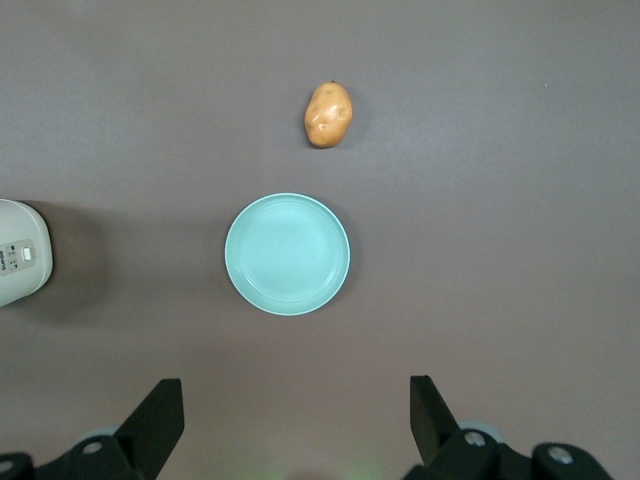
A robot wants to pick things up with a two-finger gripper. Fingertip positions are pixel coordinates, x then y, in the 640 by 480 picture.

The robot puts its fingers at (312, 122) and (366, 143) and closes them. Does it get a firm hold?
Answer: No

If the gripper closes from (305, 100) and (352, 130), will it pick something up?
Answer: Yes

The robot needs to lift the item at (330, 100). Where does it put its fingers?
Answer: [[302, 105], [355, 129]]

